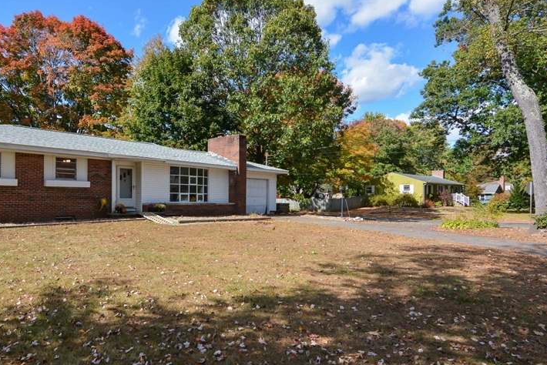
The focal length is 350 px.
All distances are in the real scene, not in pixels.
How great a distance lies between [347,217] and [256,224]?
8549 mm

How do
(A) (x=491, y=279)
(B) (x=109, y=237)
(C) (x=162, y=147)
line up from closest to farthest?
1. (A) (x=491, y=279)
2. (B) (x=109, y=237)
3. (C) (x=162, y=147)

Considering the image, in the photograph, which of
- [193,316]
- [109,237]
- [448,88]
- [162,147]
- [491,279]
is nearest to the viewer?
[193,316]

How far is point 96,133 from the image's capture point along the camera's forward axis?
2919cm

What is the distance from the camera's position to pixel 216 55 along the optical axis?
86.3 ft

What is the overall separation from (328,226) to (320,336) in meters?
12.5

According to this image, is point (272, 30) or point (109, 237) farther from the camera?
point (272, 30)

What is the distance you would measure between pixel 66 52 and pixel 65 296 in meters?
29.5

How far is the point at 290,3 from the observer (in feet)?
90.1

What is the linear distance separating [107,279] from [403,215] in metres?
25.6

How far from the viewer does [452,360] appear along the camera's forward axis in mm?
3693

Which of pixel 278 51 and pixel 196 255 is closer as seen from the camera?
pixel 196 255

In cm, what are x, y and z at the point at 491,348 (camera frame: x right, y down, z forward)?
(232, 181, 405)

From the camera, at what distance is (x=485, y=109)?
80.4 ft

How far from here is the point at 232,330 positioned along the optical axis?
159 inches

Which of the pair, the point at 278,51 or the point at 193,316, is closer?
the point at 193,316

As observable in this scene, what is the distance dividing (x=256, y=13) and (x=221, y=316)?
27752 millimetres

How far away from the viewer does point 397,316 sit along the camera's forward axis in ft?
15.8

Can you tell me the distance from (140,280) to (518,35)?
65.8 feet

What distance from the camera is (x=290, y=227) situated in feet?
50.0

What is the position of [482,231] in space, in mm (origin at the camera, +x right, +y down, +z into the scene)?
(8443, 2058, 15493)

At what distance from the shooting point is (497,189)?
195ft

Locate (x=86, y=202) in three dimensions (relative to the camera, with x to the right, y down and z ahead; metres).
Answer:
(-8.29, 0.90, 14.24)
